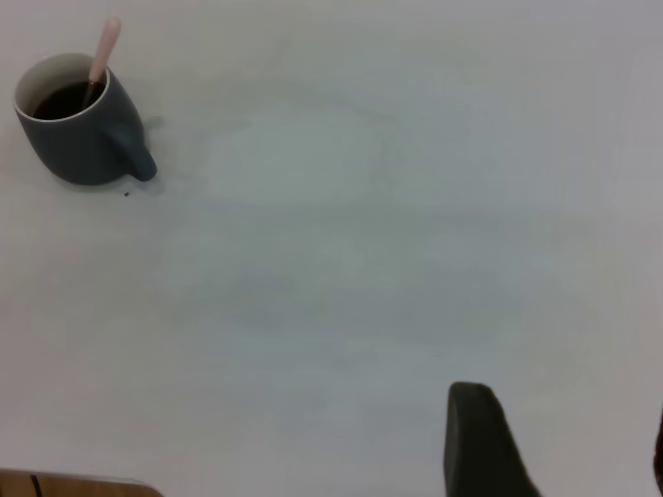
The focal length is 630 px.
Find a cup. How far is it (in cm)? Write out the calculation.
Position in the image: (78, 135)
Opposite edges: (34, 150), (130, 102)
Apparent size = √((130 − 34)² + (150 − 102)²) = 107 px
Physical size ≈ 9.3 cm
Distance = focal length × physical size / apparent size = 630 × 9.3 / 107 = 54.8 cm
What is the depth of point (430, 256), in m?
0.54
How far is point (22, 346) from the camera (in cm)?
51.3
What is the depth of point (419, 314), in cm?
51.7
